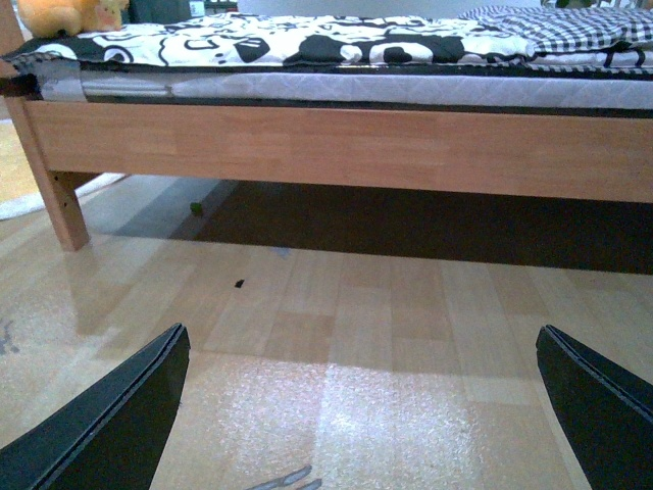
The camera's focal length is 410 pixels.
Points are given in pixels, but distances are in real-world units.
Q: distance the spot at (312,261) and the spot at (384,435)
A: About 53.3 cm.
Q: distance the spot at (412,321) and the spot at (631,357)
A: About 43.9 cm.
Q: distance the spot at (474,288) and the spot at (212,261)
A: About 68.5 cm.
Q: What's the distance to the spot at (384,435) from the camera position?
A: About 66.0 cm.
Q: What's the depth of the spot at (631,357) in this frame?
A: About 81.5 cm.
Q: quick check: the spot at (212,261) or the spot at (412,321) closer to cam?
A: The spot at (412,321).
